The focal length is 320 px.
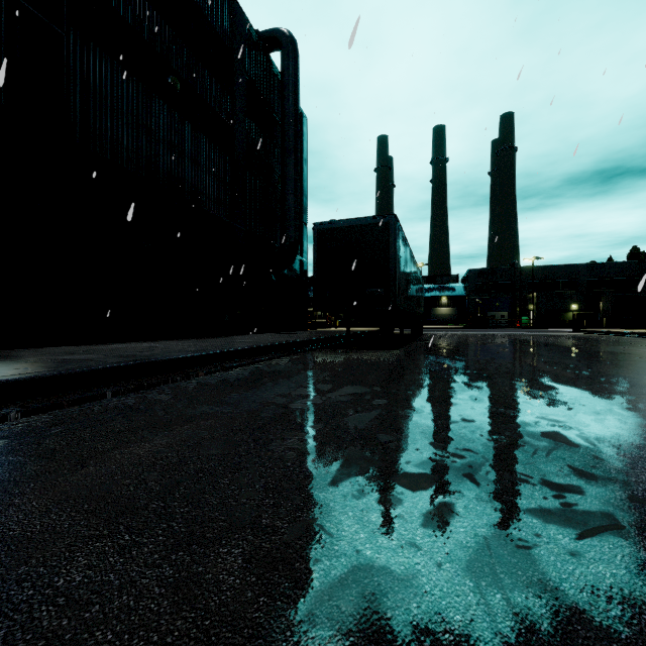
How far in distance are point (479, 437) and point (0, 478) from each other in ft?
9.40

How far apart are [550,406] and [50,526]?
3.81 meters

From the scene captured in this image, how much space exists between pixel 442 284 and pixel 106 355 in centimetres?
6892

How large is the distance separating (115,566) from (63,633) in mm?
232

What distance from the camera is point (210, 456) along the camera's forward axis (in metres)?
1.97

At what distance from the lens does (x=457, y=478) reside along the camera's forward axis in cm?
169

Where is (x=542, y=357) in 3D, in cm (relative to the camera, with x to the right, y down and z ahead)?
(514, 81, 756)

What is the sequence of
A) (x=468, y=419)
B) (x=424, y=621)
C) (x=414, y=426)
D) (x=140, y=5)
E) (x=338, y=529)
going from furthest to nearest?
(x=140, y=5), (x=468, y=419), (x=414, y=426), (x=338, y=529), (x=424, y=621)

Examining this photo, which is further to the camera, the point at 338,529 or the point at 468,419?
the point at 468,419

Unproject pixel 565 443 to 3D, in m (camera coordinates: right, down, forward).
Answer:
(1.64, 0.81, 2.18)

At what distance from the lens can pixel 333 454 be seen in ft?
6.56

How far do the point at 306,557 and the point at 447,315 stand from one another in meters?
68.4

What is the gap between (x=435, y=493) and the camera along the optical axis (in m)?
1.55

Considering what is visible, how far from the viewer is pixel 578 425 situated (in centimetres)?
257

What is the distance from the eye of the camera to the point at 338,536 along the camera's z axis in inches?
48.5

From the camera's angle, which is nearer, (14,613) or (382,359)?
(14,613)

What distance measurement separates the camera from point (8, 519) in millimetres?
1341

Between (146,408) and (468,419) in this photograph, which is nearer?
(468,419)

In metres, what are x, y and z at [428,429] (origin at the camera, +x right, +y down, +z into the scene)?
(0.81, 0.81, 2.47)

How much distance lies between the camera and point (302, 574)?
104cm

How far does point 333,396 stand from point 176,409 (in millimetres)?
1601

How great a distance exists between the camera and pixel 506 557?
1.12m

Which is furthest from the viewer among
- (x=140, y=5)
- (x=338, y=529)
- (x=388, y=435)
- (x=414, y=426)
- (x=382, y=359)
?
(x=140, y=5)
